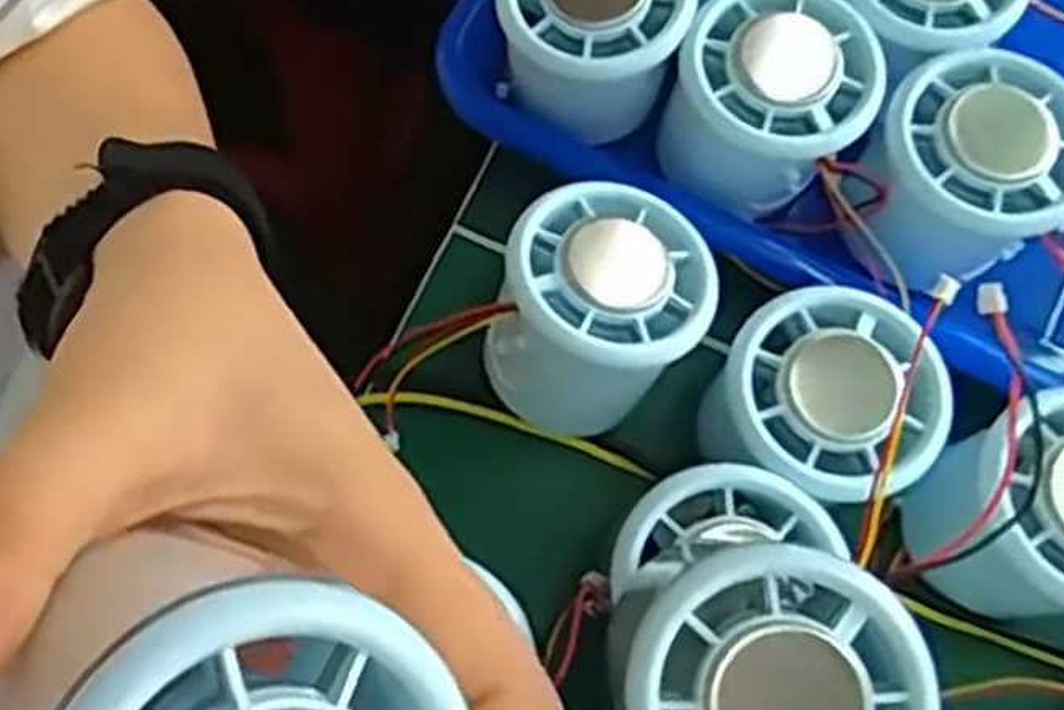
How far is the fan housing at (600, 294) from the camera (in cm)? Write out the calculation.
Opposite edges: (596, 182), (596, 436)
Actual span ≈ 7.2 cm
Apparent span = 436 - 182 = 254 px
Focal length ≈ 1150 px
Distance from the camera = focal length * actual span / apparent span = 1150 * 7.2 / 254 = 32.6 cm
